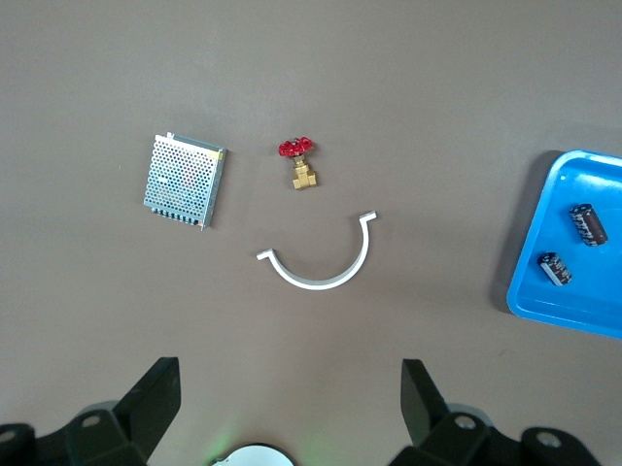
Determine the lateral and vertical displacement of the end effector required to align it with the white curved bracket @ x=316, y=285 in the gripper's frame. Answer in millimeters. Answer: right 13 millimetres / down 55 millimetres
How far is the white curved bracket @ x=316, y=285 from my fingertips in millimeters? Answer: 443 millimetres
